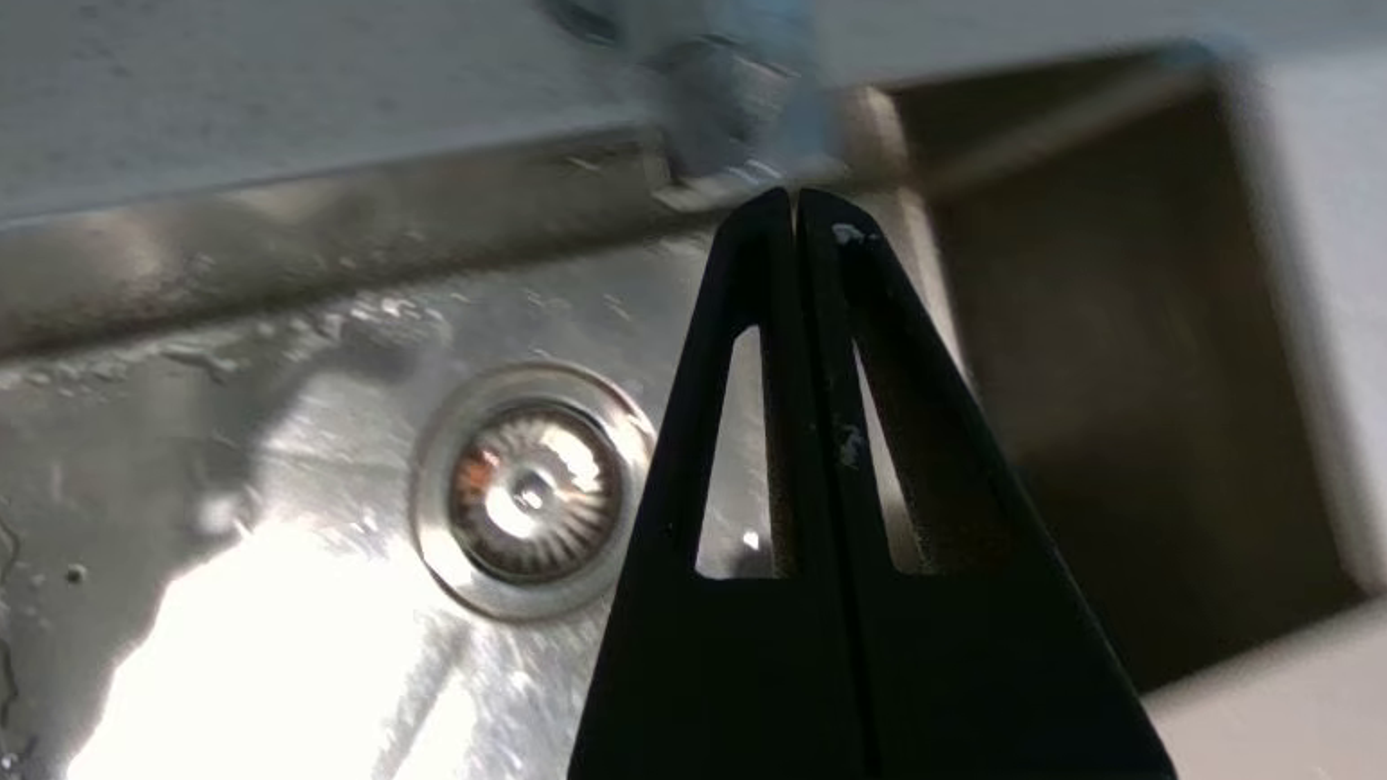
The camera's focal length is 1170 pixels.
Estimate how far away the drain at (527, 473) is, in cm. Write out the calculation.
Physical size ≈ 11.3 cm
Edges: (491, 613), (556, 368)
Size in pixels = √((556 − 491)² + (613 − 368)²) = 253 px
Distance = focal length × physical size / size in pixels = 1170 × 11.3 / 253 = 52.3 cm
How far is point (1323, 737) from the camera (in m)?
0.387
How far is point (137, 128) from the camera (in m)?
0.293
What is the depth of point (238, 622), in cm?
48.1
